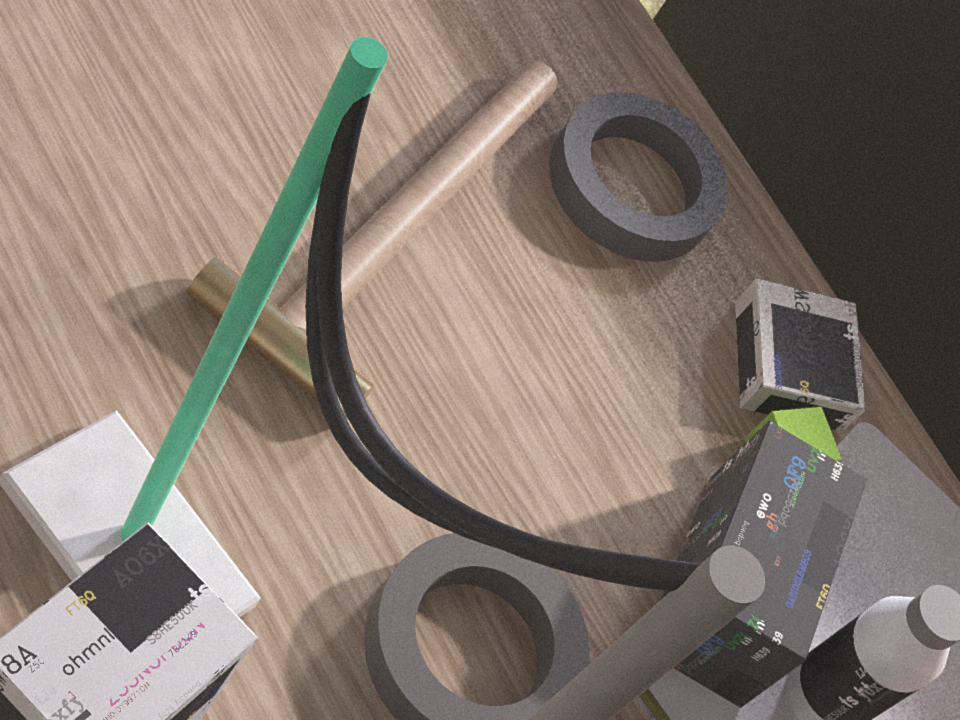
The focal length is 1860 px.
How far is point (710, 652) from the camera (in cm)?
97.8
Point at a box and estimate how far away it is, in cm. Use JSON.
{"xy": [792, 545], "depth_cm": 98.1}
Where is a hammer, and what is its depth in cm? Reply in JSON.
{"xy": [383, 227], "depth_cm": 105.0}
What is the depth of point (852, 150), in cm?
163.9
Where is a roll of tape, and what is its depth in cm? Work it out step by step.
Pixel: (612, 213)
Edges: (567, 124), (709, 230)
Size in pixels = √((709 − 567)² + (230 − 124)²) = 177 px
Actual size ≈ 10.9 cm
Distance from the camera = focal length × actual size ÷ size in pixels = 1860 × 10.9 ÷ 177 = 114.5 cm
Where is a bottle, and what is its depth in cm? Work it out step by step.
Pixel: (877, 657)
Edges: (854, 619), (906, 697)
Size in pixels = √((906 − 854)² + (697 − 619)²) = 94 px
Actual size ≈ 4.8 cm
Distance from the camera = focal length × actual size ÷ size in pixels = 1860 × 4.8 ÷ 94 = 95.0 cm
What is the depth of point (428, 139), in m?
1.13
